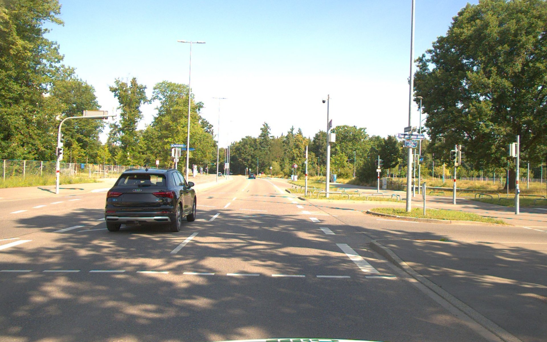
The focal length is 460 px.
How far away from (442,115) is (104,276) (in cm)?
4359

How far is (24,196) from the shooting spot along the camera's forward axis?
28.5 meters

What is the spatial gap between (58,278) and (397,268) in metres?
5.20

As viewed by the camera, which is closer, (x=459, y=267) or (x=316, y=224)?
(x=459, y=267)

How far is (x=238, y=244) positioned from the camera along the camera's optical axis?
990cm

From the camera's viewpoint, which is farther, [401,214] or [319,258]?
[401,214]

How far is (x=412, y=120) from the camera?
61.4ft

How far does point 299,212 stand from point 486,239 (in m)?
7.86

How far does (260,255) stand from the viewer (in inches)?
337

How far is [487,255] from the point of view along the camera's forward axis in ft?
28.4

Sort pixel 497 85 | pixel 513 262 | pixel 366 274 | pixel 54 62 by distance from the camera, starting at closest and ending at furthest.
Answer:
1. pixel 366 274
2. pixel 513 262
3. pixel 497 85
4. pixel 54 62

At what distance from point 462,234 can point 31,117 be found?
46.8 meters

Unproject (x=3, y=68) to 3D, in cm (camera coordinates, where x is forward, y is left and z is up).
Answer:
(4095, 2444, 848)

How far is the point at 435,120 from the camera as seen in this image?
48050 millimetres

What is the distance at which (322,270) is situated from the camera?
290 inches

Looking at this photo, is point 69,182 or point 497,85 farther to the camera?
point 69,182

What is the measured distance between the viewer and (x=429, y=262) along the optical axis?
787 centimetres

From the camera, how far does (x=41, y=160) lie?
164 feet

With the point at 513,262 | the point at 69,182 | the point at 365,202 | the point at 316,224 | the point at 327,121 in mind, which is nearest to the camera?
the point at 513,262

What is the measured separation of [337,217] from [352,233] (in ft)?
13.8

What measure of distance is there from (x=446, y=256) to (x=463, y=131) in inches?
1940

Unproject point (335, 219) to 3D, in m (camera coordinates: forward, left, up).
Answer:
(15.70, -1.95, -1.65)

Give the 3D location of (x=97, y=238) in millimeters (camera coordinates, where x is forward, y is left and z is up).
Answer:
(10514, 4119, -1519)
